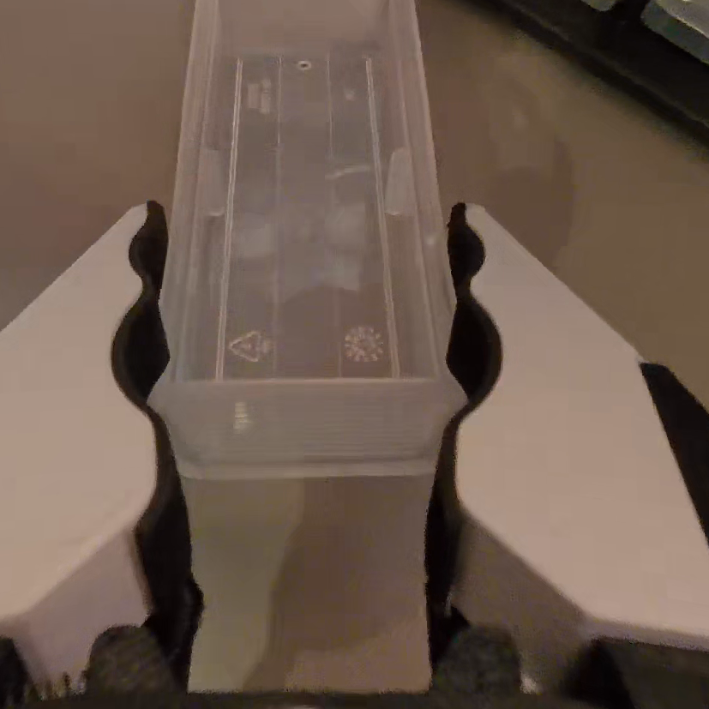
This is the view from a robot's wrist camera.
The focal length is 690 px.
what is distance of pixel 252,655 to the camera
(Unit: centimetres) Roughly 19.1 cm.
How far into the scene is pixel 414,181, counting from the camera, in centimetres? Roughly 15.9 cm.
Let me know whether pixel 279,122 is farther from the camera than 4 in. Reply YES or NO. YES.
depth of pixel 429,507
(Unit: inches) Roughly 7.6 in.
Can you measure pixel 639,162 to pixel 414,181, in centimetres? Roughly 8.8 cm.
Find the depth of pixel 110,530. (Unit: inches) Roughly 2.8 in.
